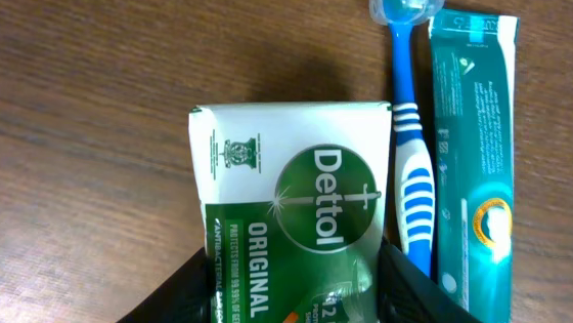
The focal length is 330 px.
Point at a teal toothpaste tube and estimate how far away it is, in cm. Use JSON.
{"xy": [471, 37], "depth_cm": 11.1}
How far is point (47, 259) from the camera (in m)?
0.118
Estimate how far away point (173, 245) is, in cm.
12.0
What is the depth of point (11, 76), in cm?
11.6
